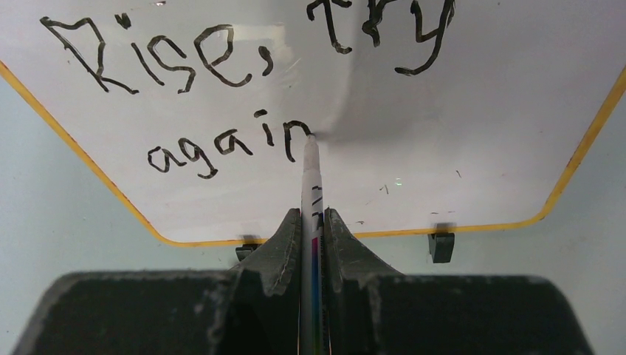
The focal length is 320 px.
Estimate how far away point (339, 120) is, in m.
0.169
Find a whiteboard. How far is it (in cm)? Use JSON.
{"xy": [446, 92], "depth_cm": 15.4}
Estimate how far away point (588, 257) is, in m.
0.243
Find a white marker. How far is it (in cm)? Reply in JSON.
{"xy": [314, 336], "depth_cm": 9.0}
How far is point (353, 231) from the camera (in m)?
0.244
